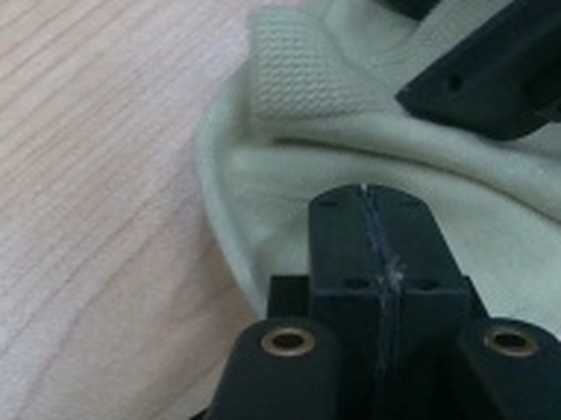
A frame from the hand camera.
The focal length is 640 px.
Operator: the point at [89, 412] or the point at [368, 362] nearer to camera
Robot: the point at [368, 362]
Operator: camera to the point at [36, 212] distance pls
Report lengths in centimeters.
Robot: ~11.5 cm
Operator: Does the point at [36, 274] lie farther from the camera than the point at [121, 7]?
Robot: no
